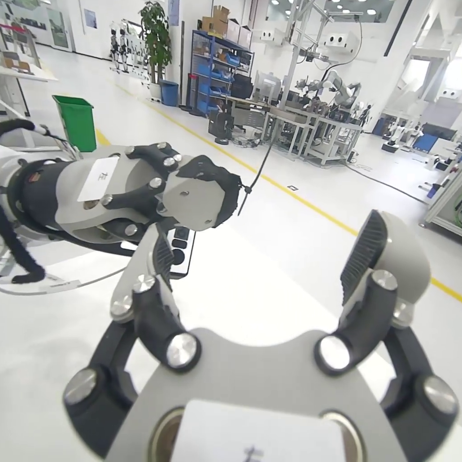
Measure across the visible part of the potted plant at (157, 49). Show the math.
Physical size ≈ 48.9 cm
Endpoints: (147, 51), (170, 48)
Size in pixels = √((170 - 147)² + (51 - 48)²) = 23 px
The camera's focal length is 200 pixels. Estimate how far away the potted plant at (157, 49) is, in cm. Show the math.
Distance = focal length · physical size / size in pixels = 200 · 48.9 / 23 = 425.2 cm
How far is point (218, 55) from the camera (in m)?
4.11
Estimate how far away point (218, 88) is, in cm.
437.2
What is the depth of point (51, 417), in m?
0.21
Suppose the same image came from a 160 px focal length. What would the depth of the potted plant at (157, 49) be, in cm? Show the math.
Distance = focal length · physical size / size in pixels = 160 · 48.9 / 23 = 340.2 cm
